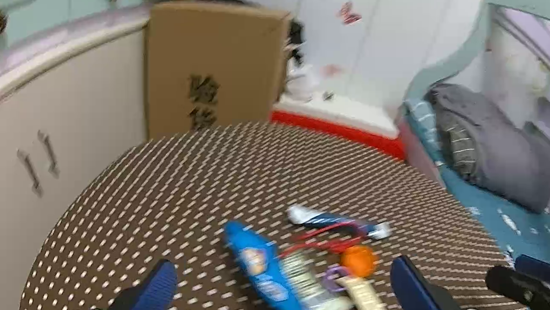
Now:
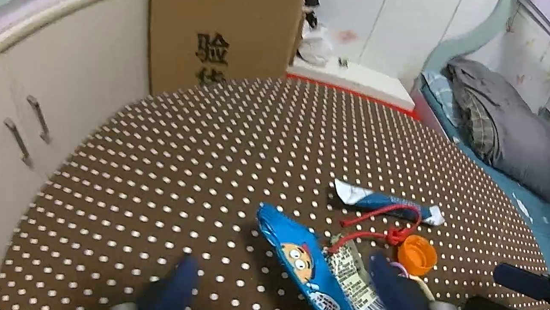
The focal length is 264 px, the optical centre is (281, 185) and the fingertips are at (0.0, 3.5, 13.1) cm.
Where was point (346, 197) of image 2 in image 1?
[299, 218]
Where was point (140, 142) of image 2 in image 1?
[134, 181]
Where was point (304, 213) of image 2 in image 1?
[267, 228]
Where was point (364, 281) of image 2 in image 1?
[310, 280]
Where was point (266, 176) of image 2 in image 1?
[239, 201]
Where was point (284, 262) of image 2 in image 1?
[243, 258]
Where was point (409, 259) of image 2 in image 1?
[353, 263]
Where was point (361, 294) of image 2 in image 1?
[305, 289]
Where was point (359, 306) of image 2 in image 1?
[302, 297]
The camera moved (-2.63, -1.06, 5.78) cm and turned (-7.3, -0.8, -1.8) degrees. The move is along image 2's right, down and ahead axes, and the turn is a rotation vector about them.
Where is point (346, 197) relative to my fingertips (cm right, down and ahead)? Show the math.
In image 1: (299, 218)
Lens distortion: small
Corrected for the turn = (299, 218) rotated by (7.3, 0.8, 1.8) degrees = (302, 185)
Disparity in x = 302 - 346 = -44 px
Pixels from centre = 302 - 281 = 21 px
Depth = (focal length * move right - pixels from centre * move ahead) / disparity = (264 * (-2.63) - 21 * 5.78) / (-44) = (-694.32 - 121.38) / (-44) = -815.7 / (-44) = 18.5 cm
Right of the camera = (x - centre x) * depth / focal length = (346 - 281) * 18.5 / 264 = 4.6 cm
Down from the camera = (y - centre y) * depth / focal length = (197 - 185) * 18.5 / 264 = 0.8 cm
Offset = (right, down, depth) - fingertips = (4.6, 0.8, 18.5) - (0.0, 3.5, 13.1) = (4.6, -2.7, 5.4) cm
Between the fingers? no
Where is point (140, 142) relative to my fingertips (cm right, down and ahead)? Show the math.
In image 1: (134, 181)
Lens distortion: too large to triangulate
Depth ≈ 19.5 cm
Right of the camera ≈ -11.8 cm
Down from the camera ≈ -3.5 cm
Offset = (right, down, depth) - fingertips = (-11.8, -3.5, 19.5) - (0.0, 3.5, 13.1) = (-11.8, -7.0, 6.4) cm
Between the fingers? no
